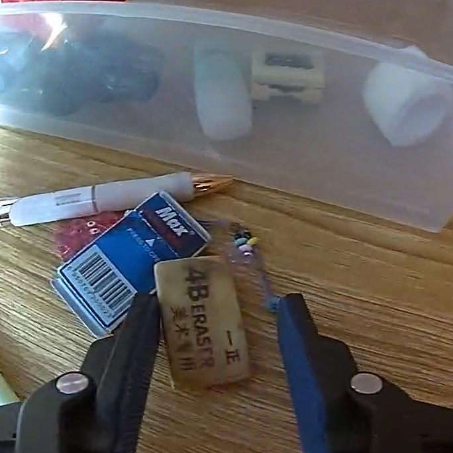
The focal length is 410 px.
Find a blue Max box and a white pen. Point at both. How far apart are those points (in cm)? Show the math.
Blue Max box: pixel (130, 263), depth ≈ 13.4 cm
White pen: pixel (84, 201), depth ≈ 15.0 cm
Difference across the image ≈ 3.0 cm
Depth difference = 15.0 - 13.4 = 1.6 cm
Total distance = √(difference across the image² + depth difference²) = √(3.0² + 1.6²) = 3.4 cm
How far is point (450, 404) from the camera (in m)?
0.105
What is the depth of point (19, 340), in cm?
12.6
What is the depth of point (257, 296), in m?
0.134
